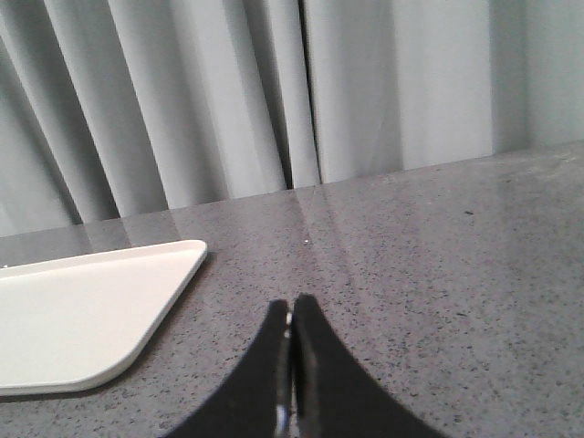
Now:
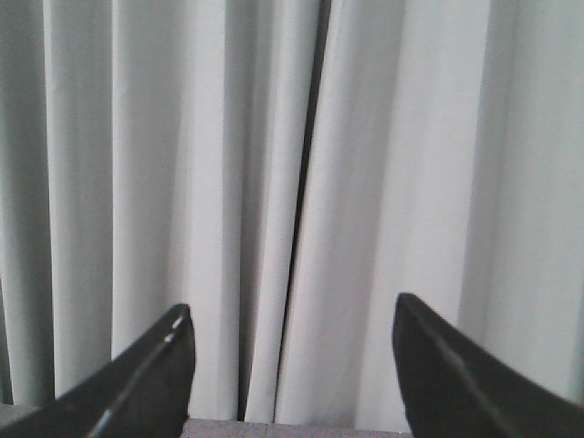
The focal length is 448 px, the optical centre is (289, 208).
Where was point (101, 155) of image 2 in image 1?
out of view
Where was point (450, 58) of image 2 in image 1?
out of view
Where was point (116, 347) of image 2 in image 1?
[155, 143]
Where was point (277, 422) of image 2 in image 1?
[325, 182]
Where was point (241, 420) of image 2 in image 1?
[290, 189]
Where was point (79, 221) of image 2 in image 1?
[84, 28]
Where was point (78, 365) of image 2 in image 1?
[129, 177]
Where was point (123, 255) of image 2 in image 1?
[133, 46]
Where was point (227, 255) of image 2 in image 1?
[233, 16]
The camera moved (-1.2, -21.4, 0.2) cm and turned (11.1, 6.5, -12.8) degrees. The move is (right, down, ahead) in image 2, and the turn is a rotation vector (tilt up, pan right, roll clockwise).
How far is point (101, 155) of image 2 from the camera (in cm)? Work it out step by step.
In image 1: out of view, so can't triangulate
Depth: about 64.2 cm
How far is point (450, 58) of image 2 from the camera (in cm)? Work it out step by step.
In image 1: out of view, so can't triangulate
Depth: about 58.2 cm
